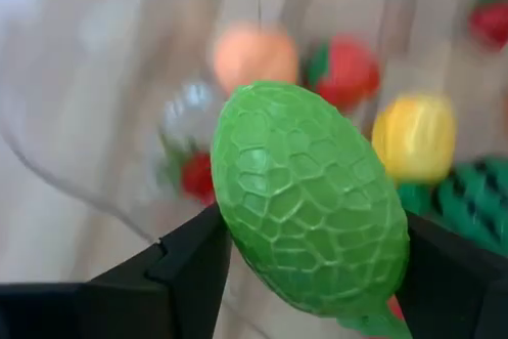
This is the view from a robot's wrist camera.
[request] For a two-finger grasp, how wide is the yellow toy fruit at (415,127)? Reply in plain English.
[reply] For the yellow toy fruit at (415,127), the width is 4.7cm.
[request] Edge to edge, how wide is the small green lime-like fruit at (308,200)? Reply in plain English.
[reply] The real-world width of the small green lime-like fruit at (308,200) is close to 4.3cm.
[request] What's the span of the small green lime-like fruit at (308,200) along its longest direction? Reply in plain English.
[reply] Judging from the image, the small green lime-like fruit at (308,200) is about 6.9cm long.
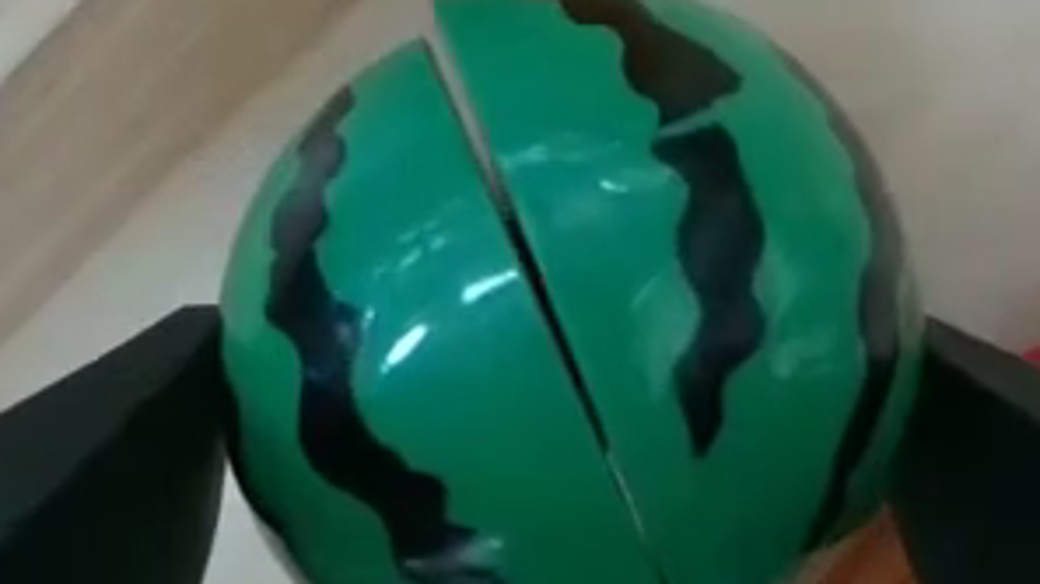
[request] For a two-finger grasp, how wide is the green striped toy watermelon? Reply in plain English.
[reply] For the green striped toy watermelon, the width is 5.5cm.
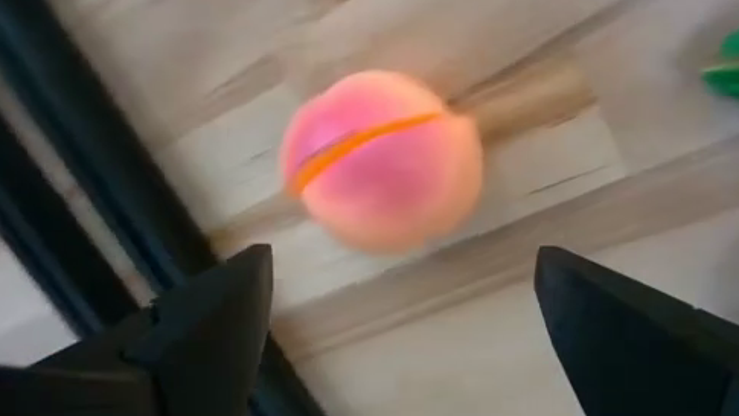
[request] For a two-finger grasp, how wide is the orange-pink peach? Reply in plain English.
[reply] For the orange-pink peach, the width is 5.4cm.
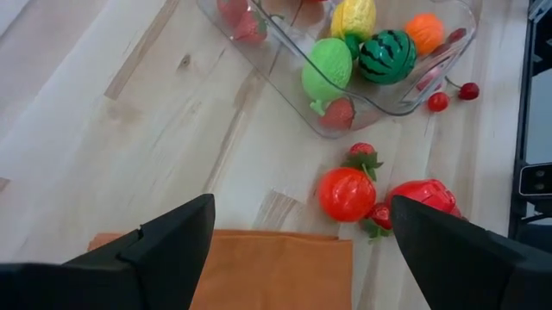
[request] For a two-finger grasp, how wide is the small strawberry at (336,120)? Reply in plain English.
[reply] For the small strawberry at (336,120), the width is 3.1cm.
